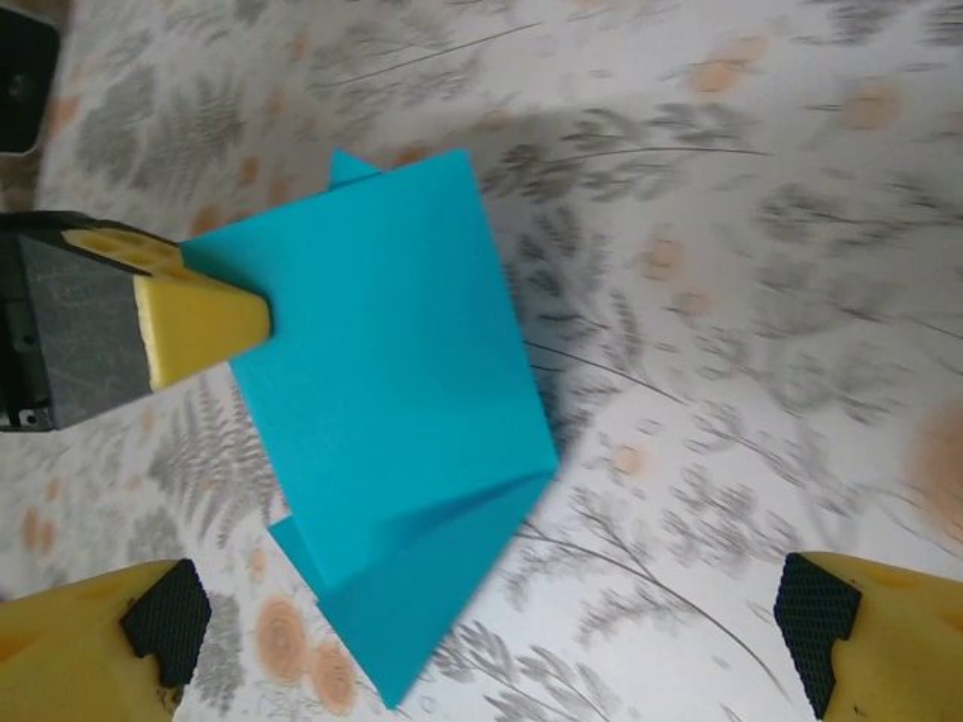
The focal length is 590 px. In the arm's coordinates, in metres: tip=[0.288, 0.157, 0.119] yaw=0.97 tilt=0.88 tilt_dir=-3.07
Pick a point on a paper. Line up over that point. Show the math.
Paper: pixel (391, 406)
Spot straight below the gripper: (703, 531)
Offset right in the image ≈ -0.083 m
Offset up in the image ≈ 0.041 m
Image right, in the arm's axes = (cos(yaw), sin(yaw)) = (cos(0.97), sin(0.97)) = (0.565, 0.825)
Image up, in the arm's axes = (-sin(yaw), cos(yaw)) = (-0.825, 0.565)
Move = offset right × image right + offset up × image up = -0.083 × (0.565, 0.825) + 0.041 × (-0.825, 0.565) = (-0.081, -0.045) m
New position = tip + move = (0.288, 0.157) + (-0.081, -0.045) = (0.207, 0.112) m
Length of the move = √((-0.081)² + (-0.045)²) = 0.093 m
Lined up to begin with (within 0.02 m)? 0.093 ≥ 0.02, so no
